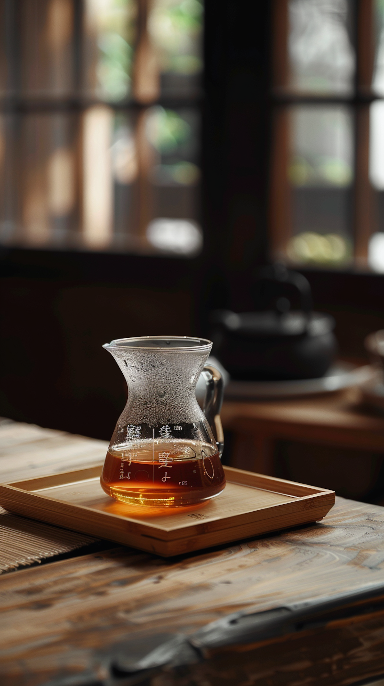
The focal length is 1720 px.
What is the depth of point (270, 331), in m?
2.091
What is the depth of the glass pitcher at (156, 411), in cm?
116.5
